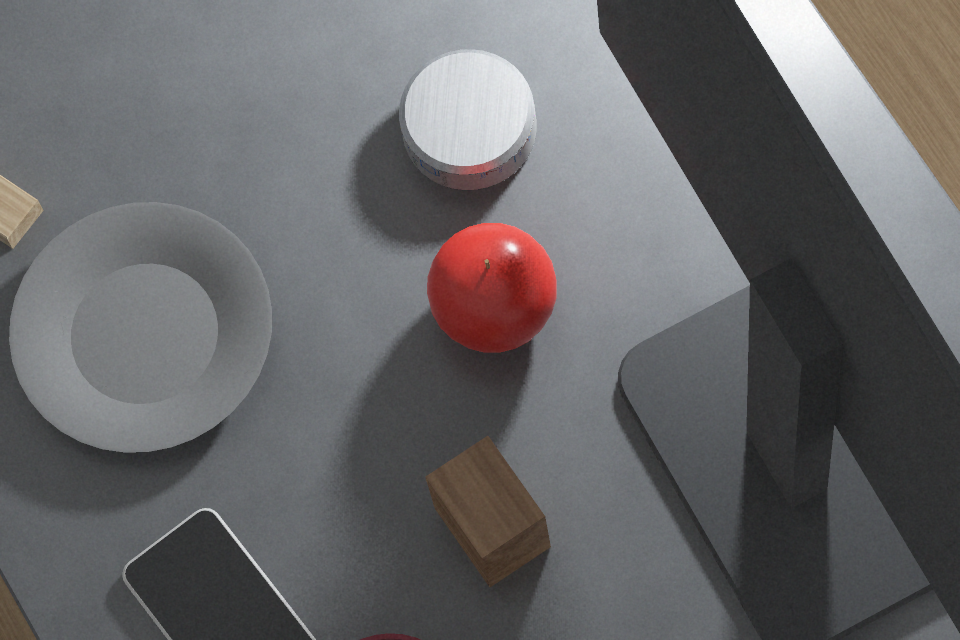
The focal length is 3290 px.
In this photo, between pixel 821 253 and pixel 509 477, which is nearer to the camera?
pixel 821 253

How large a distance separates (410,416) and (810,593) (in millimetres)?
269

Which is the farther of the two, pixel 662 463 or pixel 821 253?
pixel 662 463

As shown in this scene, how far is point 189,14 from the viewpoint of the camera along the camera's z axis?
212.6cm

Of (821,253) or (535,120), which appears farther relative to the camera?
(535,120)

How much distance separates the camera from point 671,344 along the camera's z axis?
2018mm

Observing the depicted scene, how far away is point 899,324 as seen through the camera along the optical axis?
158.6cm

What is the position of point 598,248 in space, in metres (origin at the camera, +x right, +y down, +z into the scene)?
(0.074, -0.045, 2.052)

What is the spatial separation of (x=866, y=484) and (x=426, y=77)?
1.230ft

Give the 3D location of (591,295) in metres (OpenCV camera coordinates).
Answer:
(0.069, -0.015, 2.042)

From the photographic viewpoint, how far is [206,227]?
6.749 feet

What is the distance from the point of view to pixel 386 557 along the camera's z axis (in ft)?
6.55

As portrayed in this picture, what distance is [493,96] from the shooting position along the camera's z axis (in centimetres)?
205.3

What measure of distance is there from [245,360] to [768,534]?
0.34m

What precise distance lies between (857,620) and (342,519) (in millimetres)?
318

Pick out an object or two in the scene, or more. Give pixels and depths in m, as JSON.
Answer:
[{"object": "block", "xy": [488, 511], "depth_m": 1.930}, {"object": "plate", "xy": [140, 327], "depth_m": 2.052}]

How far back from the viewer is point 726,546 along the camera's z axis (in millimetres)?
1973

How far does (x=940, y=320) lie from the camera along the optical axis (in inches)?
79.57
